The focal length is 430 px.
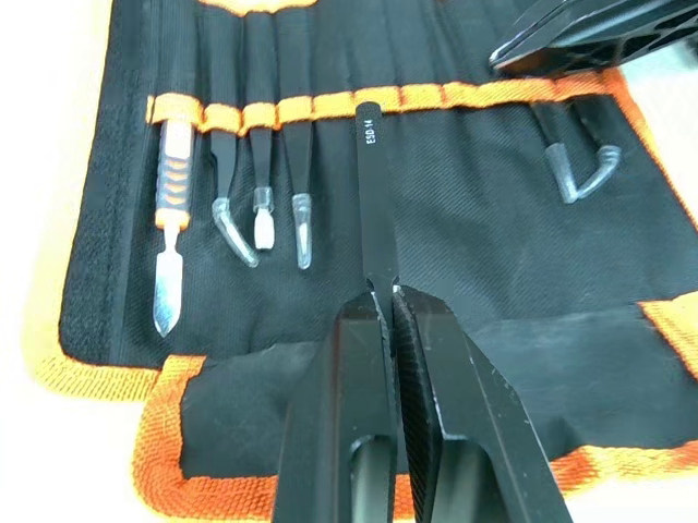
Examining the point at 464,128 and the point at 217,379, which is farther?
the point at 464,128

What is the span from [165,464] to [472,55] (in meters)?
0.175

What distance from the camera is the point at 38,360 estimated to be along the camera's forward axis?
115 mm

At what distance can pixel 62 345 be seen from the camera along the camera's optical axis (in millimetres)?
116

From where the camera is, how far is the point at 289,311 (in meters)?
0.130

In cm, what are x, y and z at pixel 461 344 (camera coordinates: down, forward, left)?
(1.4, 7.0, -1.9)

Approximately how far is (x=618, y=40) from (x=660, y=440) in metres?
0.130

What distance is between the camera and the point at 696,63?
0.169 metres

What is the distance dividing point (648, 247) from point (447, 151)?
0.073 metres

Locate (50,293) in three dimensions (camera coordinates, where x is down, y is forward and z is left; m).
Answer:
(0.009, 0.121, 0.086)

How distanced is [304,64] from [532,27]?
87 millimetres

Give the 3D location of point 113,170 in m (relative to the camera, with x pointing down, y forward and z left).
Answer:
(-0.029, 0.137, 0.076)

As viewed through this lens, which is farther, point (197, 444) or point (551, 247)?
point (551, 247)

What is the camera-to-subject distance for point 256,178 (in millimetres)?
145

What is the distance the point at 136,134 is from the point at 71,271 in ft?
0.166

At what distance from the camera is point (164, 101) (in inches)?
5.86

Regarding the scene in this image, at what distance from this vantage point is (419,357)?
70 millimetres

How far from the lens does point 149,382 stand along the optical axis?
0.393 feet

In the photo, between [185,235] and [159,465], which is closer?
[159,465]

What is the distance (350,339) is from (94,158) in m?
0.118

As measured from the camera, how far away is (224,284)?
5.29 inches
